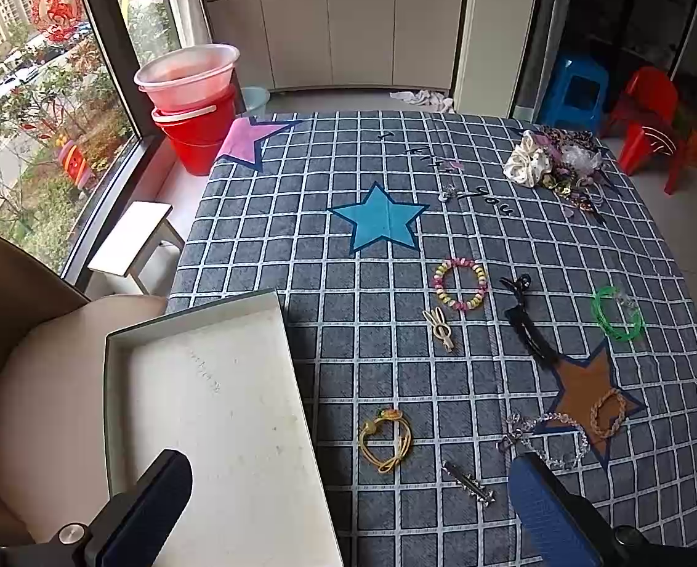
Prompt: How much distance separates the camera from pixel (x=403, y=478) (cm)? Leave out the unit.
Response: 31.4

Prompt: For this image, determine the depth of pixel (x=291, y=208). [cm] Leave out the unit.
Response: 51.8

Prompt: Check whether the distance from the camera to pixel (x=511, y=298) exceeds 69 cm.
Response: No

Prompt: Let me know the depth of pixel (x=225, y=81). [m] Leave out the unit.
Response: 1.211

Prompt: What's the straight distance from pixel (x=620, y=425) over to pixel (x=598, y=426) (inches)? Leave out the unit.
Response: 1.4

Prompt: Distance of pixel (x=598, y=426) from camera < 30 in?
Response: Yes

